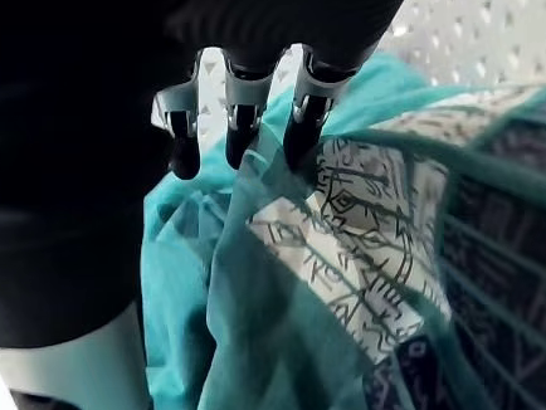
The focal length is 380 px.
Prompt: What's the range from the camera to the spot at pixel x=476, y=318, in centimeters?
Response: Looks like 10.3 centimeters.

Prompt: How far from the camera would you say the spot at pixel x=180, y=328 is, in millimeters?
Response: It's roughly 147 millimeters from the lens.

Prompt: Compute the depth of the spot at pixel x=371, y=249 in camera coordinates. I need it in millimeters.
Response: Estimated at 125 millimeters.

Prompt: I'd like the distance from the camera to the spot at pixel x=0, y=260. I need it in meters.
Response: I'd say 0.051 meters.

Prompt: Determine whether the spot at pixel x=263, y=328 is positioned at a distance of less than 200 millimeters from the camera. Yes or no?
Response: yes

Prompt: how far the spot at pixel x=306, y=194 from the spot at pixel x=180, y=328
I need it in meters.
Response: Estimated: 0.073 meters.

